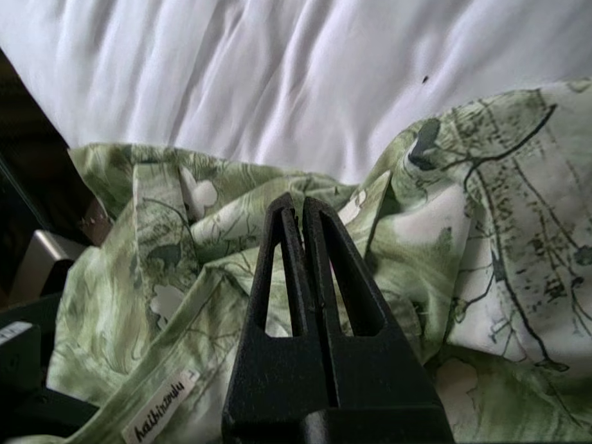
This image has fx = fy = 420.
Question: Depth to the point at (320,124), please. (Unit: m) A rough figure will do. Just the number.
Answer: 0.25

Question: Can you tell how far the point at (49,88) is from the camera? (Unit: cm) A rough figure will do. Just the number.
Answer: 44

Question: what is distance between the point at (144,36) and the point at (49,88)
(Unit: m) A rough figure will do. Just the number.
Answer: 0.19

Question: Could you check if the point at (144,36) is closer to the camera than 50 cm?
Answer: yes

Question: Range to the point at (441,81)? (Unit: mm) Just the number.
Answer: 204

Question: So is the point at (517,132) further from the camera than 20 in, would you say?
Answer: no

